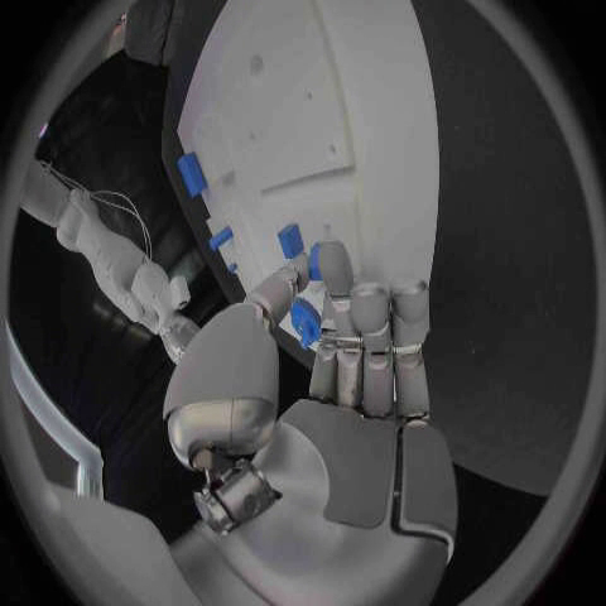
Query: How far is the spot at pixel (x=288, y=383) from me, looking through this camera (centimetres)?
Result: 70.8 centimetres
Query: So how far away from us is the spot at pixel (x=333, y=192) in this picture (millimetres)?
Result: 118 millimetres
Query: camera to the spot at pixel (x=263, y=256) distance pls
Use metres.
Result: 0.241 metres
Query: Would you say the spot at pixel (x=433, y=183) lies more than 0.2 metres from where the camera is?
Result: no
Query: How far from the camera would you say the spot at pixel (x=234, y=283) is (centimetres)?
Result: 47.9 centimetres
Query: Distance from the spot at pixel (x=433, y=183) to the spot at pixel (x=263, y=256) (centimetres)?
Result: 21.6 centimetres
